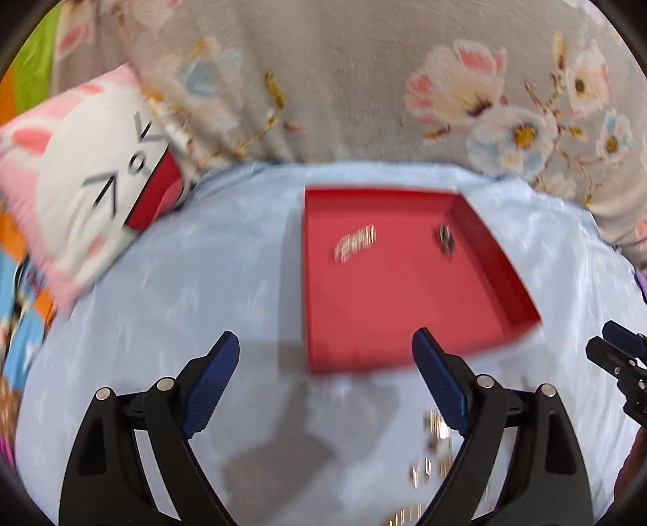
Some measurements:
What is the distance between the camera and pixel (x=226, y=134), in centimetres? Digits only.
40.1
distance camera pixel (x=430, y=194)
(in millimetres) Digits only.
343
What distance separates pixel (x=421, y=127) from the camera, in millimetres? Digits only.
374
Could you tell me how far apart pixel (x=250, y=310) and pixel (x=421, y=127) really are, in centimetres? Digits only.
40.5
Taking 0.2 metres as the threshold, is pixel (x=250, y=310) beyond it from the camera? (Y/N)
Y
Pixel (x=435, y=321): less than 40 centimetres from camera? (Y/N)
Y
